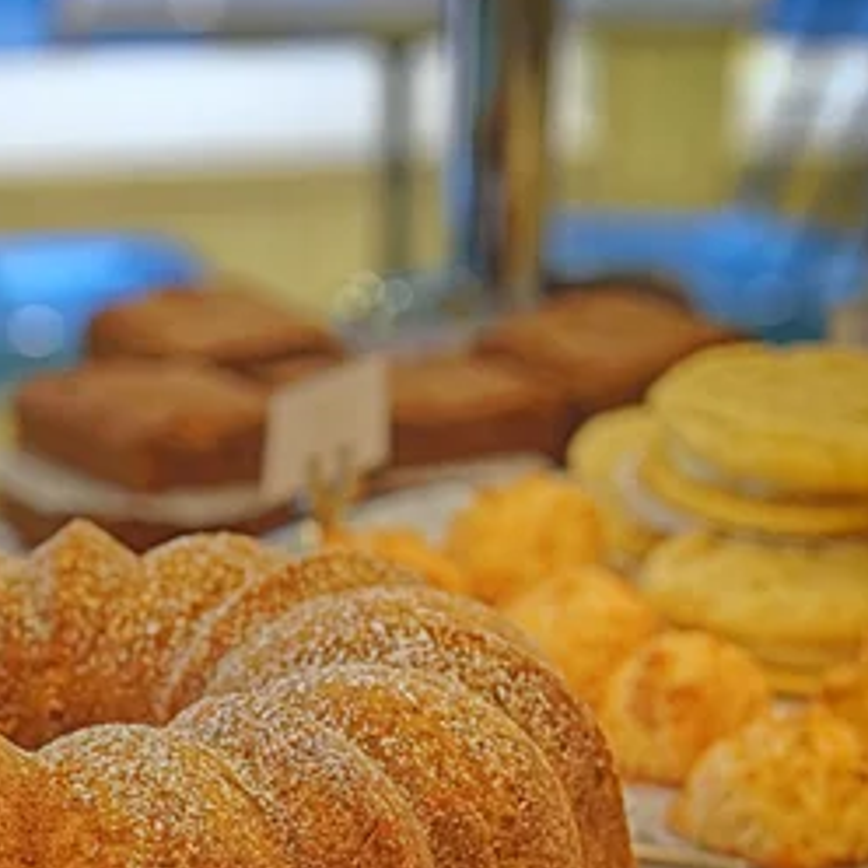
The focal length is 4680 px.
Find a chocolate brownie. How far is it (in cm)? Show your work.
Location: (603, 344)
Edge pixels: (477, 348), (733, 337)
Size in the image = √((733 − 477)² + (348 − 337)²) = 256 px
True size ≈ 8.6 cm
Depth = focal length × true size ÷ size in the image = 4680 × 8.6 ÷ 256 = 157.2 cm
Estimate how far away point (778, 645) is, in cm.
124.8
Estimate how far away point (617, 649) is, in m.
1.220
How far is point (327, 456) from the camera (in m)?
1.320
